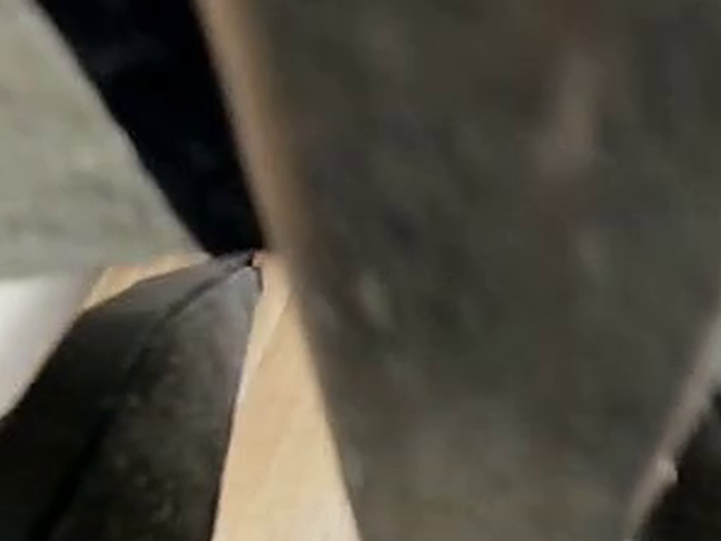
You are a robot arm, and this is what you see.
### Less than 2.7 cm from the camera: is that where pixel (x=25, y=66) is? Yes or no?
no

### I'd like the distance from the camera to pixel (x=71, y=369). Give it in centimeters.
Approximately 7.1 cm.

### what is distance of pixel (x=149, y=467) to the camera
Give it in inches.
Estimated at 2.8 in.

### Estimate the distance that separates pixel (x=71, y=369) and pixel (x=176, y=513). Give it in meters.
Approximately 0.020 m.

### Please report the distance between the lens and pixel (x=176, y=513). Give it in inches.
About 3.1 in from the camera.

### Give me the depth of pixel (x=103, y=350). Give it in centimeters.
It's roughly 7.3 cm from the lens.

